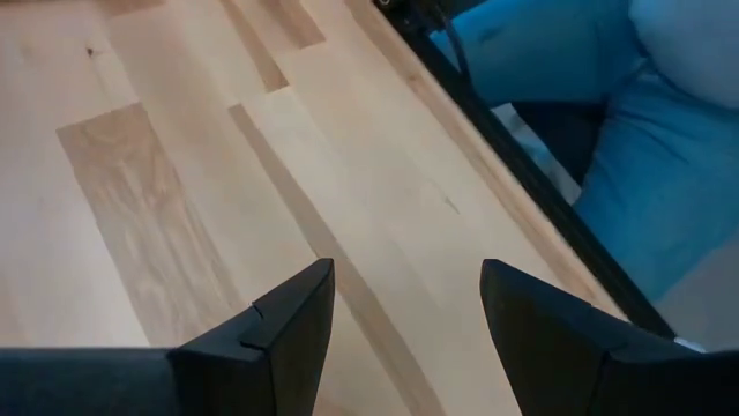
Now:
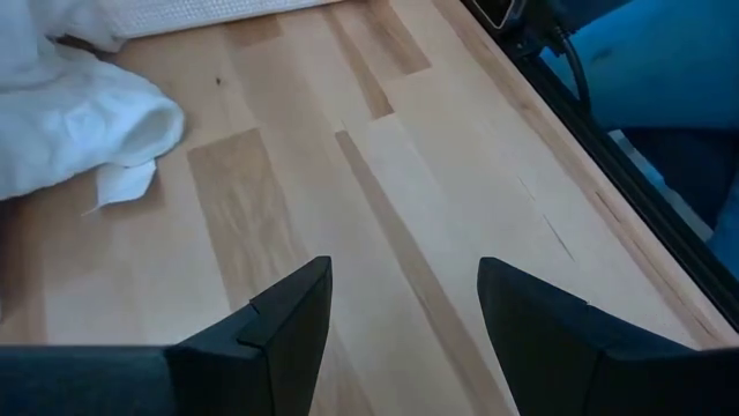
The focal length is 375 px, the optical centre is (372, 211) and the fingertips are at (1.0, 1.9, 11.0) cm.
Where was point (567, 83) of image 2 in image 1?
[450, 58]
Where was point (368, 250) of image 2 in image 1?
[272, 223]
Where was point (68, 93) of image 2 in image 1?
out of view
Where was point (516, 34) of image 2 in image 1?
[404, 9]
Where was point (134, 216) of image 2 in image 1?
out of view
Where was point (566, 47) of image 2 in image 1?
[445, 24]
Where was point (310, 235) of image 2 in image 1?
[210, 212]
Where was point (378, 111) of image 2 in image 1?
[272, 84]
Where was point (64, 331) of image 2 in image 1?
out of view
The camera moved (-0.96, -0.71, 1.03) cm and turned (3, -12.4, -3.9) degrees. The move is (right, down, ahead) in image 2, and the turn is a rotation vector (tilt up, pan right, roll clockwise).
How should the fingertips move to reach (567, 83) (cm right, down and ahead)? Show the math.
Same point in image 1: (450, 58)
Lens distortion: small, but the parallax is too slight for a reliable depth
Depth: about 25.8 cm
Right of the camera: about 13.6 cm
Down from the camera: about -8.9 cm
From the fingertips = (right, down, depth) - fingertips = (13.6, -8.9, 25.8) - (1.0, 1.9, 11.0) = (12.6, -10.8, 14.8) cm
Between the fingers? no
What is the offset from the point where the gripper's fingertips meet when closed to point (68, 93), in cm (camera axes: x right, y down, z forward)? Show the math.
Same point in image 1: out of view, so can't triangulate
Depth: about 21.5 cm
Right of the camera: about -17.7 cm
Down from the camera: about -6.9 cm
From the fingertips = (right, down, depth) - fingertips = (-17.7, -6.9, 21.5) - (1.0, 1.9, 11.0) = (-18.7, -8.8, 10.5) cm
Between the fingers? no
